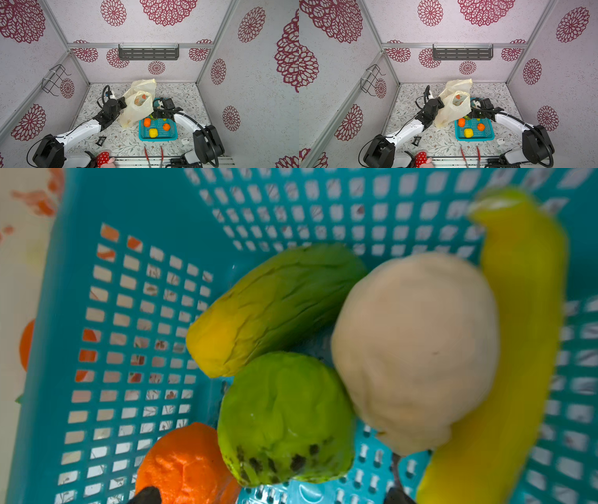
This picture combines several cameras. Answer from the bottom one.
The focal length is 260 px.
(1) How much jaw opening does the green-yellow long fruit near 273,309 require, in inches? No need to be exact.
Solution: about 2in
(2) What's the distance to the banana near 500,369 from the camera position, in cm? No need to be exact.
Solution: about 11cm
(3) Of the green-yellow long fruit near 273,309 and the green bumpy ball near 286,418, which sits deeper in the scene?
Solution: the green-yellow long fruit
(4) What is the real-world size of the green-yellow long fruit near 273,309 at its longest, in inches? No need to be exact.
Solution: about 4in
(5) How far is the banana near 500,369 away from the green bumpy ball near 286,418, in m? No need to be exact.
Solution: about 0.10m
